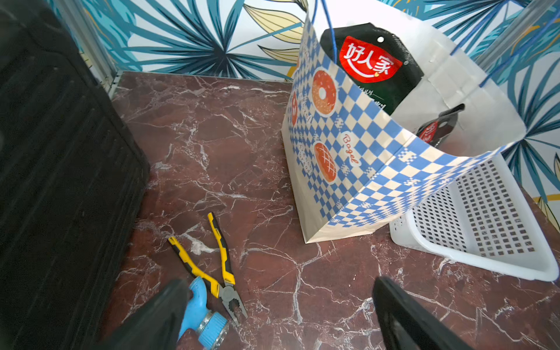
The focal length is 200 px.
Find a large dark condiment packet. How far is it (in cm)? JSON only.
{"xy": [374, 57], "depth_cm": 33.6}
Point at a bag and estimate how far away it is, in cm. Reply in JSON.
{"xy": [364, 169], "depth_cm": 19.9}
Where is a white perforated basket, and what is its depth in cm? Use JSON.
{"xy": [475, 225], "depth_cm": 43.9}
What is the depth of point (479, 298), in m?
0.39
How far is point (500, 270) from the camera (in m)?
0.30
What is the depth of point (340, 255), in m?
0.38
